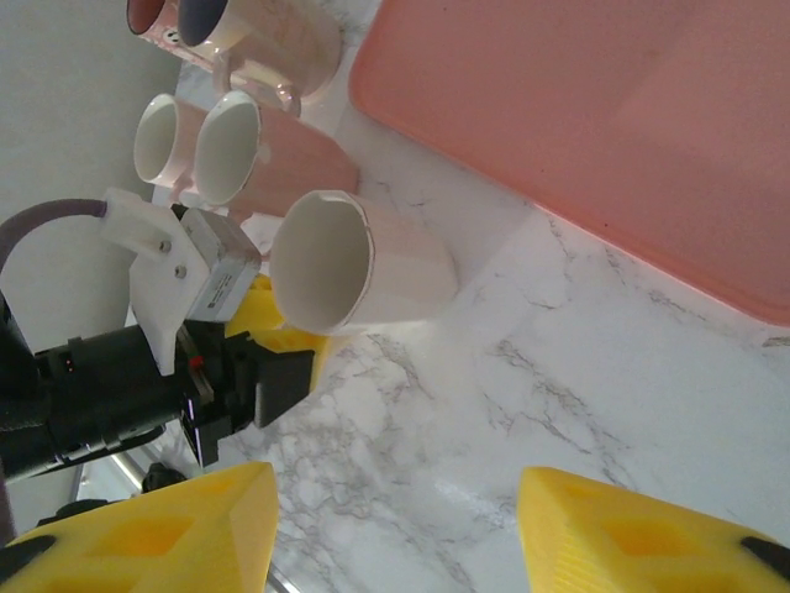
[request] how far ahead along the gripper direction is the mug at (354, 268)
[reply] Approximately 23.6 centimetres.
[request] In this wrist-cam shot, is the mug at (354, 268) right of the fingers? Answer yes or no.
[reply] no
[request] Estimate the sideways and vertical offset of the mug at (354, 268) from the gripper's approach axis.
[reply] 3.0 centimetres left, 4.5 centimetres down.
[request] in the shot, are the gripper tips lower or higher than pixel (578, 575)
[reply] Higher.
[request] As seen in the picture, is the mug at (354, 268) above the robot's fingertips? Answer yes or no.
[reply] Yes.
